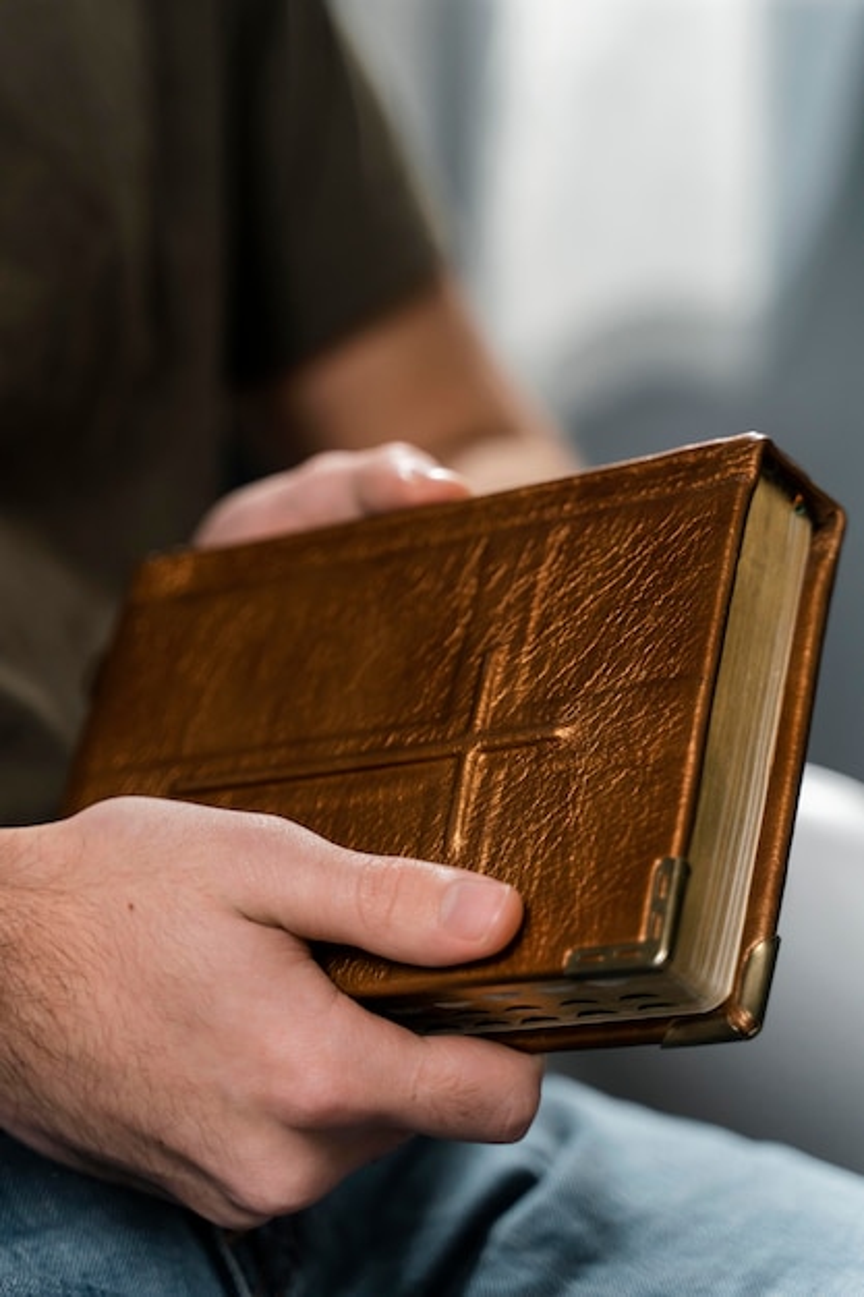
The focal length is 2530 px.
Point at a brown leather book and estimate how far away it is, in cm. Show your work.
Pixel: (516, 728)
Opposite edges: (100, 672), (802, 759)
Size in pixels = sqrt((802 - 100)^2 + (759 - 672)^2) = 707 px
True size: about 18.5 cm
Depth = focal length * true size / size in pixels = 2530 * 18.5 / 707 = 66.2 cm
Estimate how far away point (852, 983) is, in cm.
80.1
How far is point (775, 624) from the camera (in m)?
0.669
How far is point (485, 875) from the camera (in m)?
0.633
